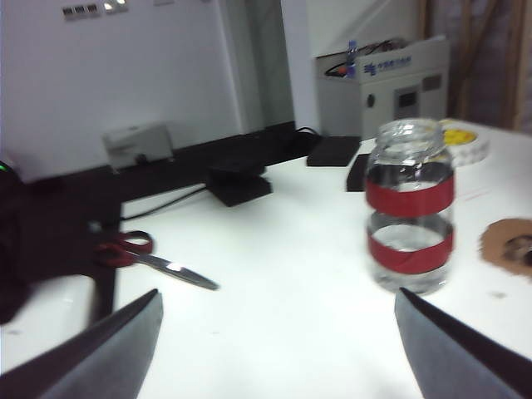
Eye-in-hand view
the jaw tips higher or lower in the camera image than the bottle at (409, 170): Lower.
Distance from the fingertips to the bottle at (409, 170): 199 millimetres.
